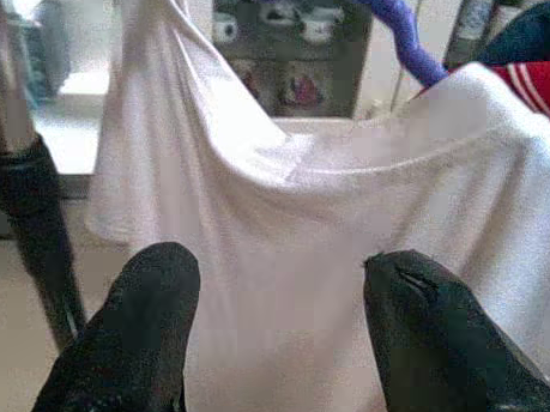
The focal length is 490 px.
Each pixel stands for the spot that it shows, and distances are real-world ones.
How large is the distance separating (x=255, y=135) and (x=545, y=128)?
136 mm

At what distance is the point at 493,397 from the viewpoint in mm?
61

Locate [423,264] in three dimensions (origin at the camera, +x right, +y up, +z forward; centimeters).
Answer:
(2.5, -1.0, 8.6)

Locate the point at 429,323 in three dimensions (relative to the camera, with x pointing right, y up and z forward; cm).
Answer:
(2.3, -1.7, 7.3)

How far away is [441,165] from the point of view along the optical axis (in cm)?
16.7

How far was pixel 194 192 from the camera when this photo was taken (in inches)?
10.94

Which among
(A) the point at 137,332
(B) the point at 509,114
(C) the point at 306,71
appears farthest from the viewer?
(C) the point at 306,71

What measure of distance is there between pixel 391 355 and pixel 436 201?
9.8 cm

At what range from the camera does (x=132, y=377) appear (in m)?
0.060

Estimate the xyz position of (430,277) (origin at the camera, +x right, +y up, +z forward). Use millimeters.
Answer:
(25, -12, 81)

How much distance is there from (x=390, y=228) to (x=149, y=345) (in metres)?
0.142

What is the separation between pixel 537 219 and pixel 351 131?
0.081 meters

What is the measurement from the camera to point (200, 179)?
271mm

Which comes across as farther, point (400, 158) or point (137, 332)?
point (400, 158)

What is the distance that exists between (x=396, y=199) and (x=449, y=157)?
2.8 centimetres

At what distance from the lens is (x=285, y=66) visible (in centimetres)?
90.0

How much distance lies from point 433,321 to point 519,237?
3.78 inches

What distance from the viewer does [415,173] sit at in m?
0.175

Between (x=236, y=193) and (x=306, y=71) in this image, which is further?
(x=306, y=71)

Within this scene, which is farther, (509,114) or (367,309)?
(509,114)

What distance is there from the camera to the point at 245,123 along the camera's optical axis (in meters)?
0.254

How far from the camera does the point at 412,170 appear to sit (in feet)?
0.574

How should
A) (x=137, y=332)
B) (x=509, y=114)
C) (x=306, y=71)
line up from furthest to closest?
1. (x=306, y=71)
2. (x=509, y=114)
3. (x=137, y=332)
